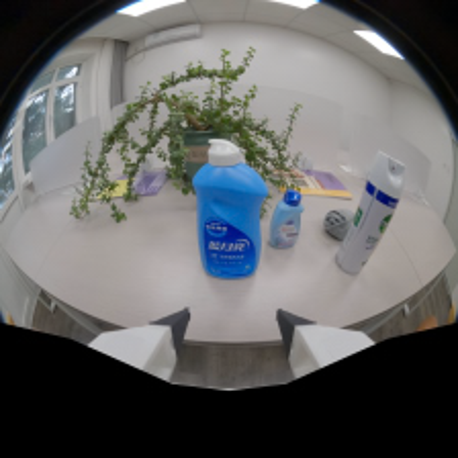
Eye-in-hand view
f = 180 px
A horizontal line sweeps up the photo from the bottom edge. Which of the leafy potted plant or the large blue bottle located at 232,195 does it touch first?
=> the large blue bottle
To start with the rightmost of the two items in the image, which should the arm pick up, the small blue bottle located at 285,225 or the leafy potted plant?
=> the small blue bottle
If the arm picks up objects in order from the right of the image to the left, which does it grab first, the small blue bottle located at 285,225 or the leafy potted plant?
=> the small blue bottle
Turn the image a quarter turn anticlockwise: which of the leafy potted plant or the large blue bottle located at 232,195 is then nearer the left-hand edge?
=> the leafy potted plant
If sunlight bounced off a mirror at the large blue bottle located at 232,195 and landed on the white bottle located at 364,232, which way in the frame would the reflected light travel, right or left?
=> right
